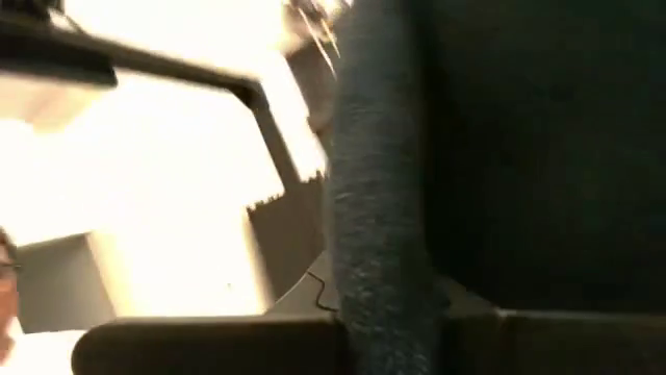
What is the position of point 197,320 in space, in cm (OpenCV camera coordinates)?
(-1.4, 1.3, 3.4)

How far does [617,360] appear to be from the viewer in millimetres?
35

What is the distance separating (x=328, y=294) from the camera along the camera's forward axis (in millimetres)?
62

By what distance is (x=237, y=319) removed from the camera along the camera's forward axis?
0.111 ft

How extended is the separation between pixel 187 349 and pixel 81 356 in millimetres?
11

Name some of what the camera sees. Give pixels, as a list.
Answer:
- dark garment [380,272]

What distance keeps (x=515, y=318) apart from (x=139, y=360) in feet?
0.127

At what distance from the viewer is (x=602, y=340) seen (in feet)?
0.113

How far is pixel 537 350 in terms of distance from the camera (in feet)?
0.114

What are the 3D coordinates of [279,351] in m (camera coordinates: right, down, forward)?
(-0.006, 0.017, 0.034)

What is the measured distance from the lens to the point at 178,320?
3.4 cm

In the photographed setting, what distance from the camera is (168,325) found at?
0.033 meters

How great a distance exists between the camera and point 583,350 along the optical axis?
3.5 centimetres
